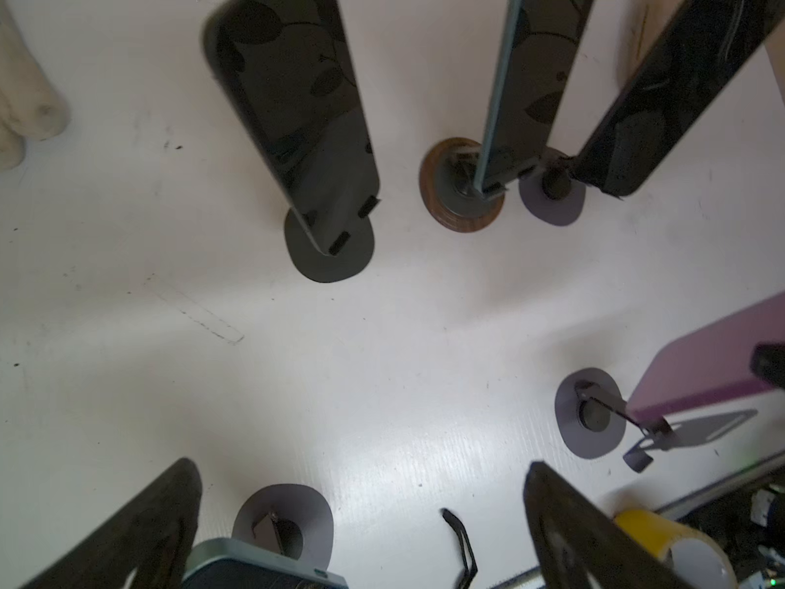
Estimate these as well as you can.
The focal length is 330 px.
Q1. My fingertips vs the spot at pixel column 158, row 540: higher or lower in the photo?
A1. Higher.

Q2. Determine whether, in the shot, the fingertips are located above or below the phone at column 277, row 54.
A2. Below.

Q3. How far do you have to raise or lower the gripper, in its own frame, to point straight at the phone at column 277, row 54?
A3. Up by 11 cm.

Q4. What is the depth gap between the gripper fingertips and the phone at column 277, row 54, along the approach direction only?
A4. 11 cm.

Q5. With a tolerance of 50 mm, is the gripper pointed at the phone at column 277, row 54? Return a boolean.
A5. False

